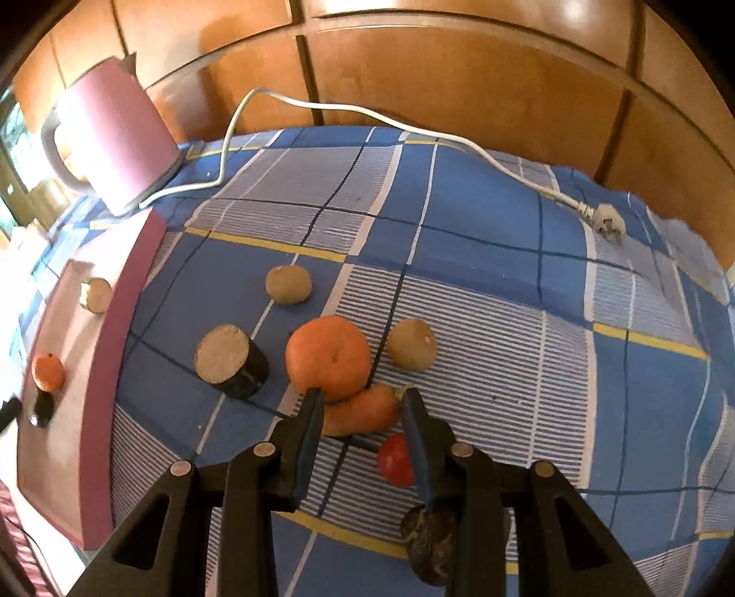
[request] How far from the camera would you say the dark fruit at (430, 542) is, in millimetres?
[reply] Roughly 83 millimetres
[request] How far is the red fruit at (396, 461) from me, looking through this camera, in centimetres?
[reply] Roughly 10.8 centimetres
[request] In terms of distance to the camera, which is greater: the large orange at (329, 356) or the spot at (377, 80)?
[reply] The spot at (377, 80)
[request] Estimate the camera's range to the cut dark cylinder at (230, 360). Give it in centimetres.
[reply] Roughly 12.8 centimetres
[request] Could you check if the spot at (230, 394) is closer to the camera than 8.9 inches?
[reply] Yes
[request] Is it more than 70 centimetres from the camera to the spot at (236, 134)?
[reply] No
